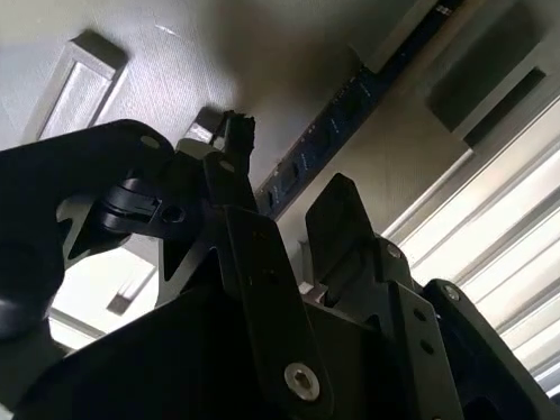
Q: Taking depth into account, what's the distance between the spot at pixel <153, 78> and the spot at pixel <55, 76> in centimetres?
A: The distance is about 3.2 centimeters.
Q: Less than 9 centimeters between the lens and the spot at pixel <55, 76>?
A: no
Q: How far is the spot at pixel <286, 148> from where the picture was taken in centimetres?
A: The camera is 16.5 centimeters from the spot at pixel <286, 148>.
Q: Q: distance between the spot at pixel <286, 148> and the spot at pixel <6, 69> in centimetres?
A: Around 10.3 centimeters.
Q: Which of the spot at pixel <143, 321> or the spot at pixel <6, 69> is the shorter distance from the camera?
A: The spot at pixel <143, 321>.
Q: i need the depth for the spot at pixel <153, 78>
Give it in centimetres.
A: Its depth is about 15.1 centimeters.
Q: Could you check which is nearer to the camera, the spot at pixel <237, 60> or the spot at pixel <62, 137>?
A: The spot at pixel <62, 137>, I think.
